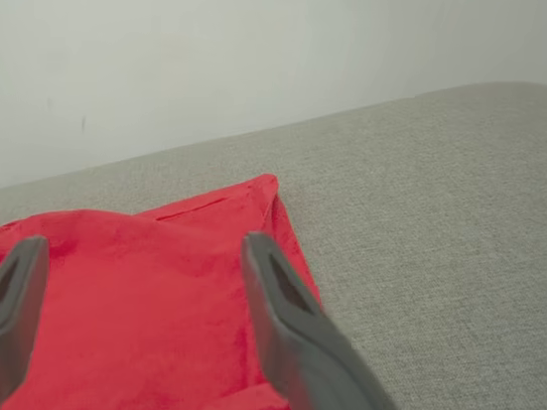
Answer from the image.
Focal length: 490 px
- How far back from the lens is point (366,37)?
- 24 inches.
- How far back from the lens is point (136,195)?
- 15 inches.
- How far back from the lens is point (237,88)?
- 24 inches.
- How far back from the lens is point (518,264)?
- 10 inches.
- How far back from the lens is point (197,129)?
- 25 inches.
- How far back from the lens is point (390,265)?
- 11 inches.
